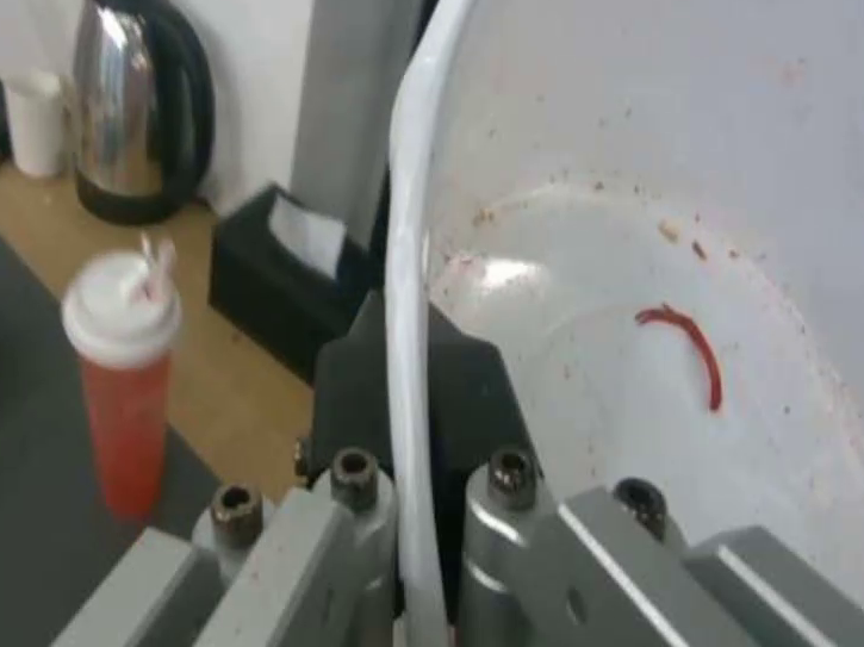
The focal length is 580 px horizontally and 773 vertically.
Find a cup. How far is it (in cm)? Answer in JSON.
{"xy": [35, 95], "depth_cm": 78.3}
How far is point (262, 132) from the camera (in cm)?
77.9
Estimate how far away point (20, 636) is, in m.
0.49
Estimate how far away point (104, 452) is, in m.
0.49
